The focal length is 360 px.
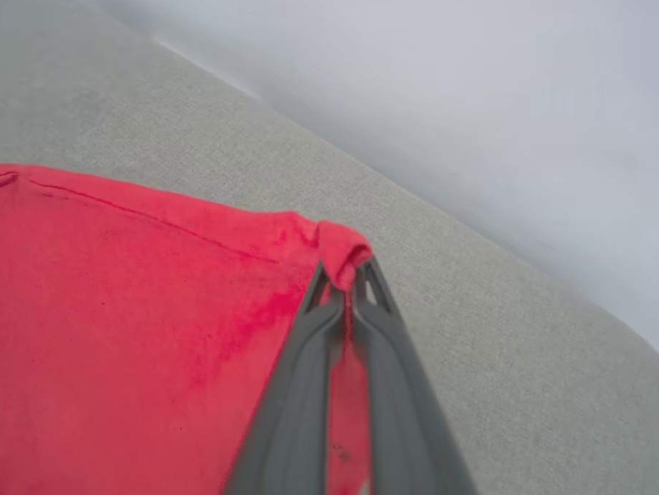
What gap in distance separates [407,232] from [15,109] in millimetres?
420

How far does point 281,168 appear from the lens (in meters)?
0.38

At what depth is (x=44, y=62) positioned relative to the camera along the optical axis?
0.40 metres

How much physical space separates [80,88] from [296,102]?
0.966 ft

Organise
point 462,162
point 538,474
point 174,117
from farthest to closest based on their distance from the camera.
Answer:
point 462,162 → point 174,117 → point 538,474

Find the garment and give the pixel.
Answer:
(98, 308)

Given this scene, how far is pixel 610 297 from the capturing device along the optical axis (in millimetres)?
513

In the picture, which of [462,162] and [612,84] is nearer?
[612,84]

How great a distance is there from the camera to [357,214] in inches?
14.30

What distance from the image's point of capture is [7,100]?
0.36m

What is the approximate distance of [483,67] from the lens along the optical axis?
0.37 m

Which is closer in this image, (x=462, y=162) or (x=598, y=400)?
(x=598, y=400)

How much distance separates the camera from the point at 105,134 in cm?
35.9

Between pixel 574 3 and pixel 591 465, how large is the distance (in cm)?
39.9

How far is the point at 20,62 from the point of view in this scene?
39.0cm

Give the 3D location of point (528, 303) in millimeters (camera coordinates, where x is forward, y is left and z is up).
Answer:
(353, -200, -57)

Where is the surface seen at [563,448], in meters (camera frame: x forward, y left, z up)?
(0.294, -0.200, -0.172)

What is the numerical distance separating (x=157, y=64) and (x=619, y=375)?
0.61 m
